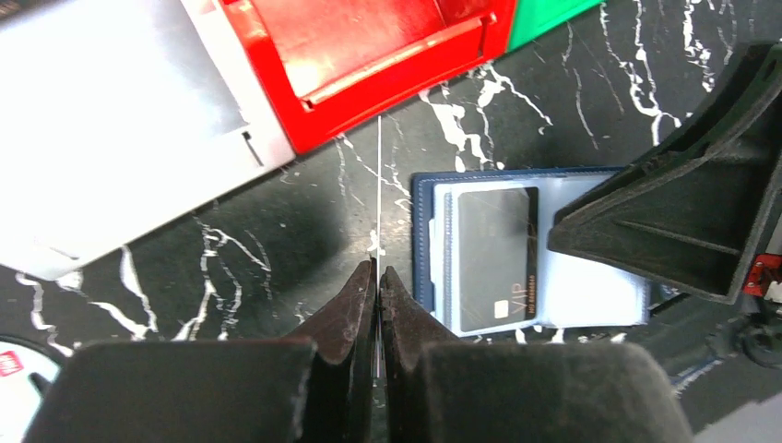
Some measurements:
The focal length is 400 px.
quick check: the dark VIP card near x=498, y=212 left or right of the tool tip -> right
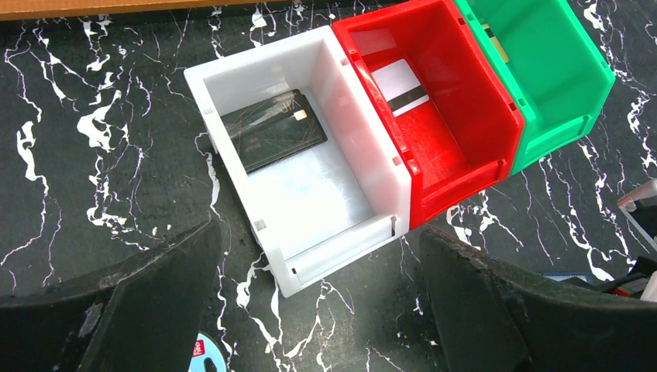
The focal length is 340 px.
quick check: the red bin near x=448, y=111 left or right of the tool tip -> right
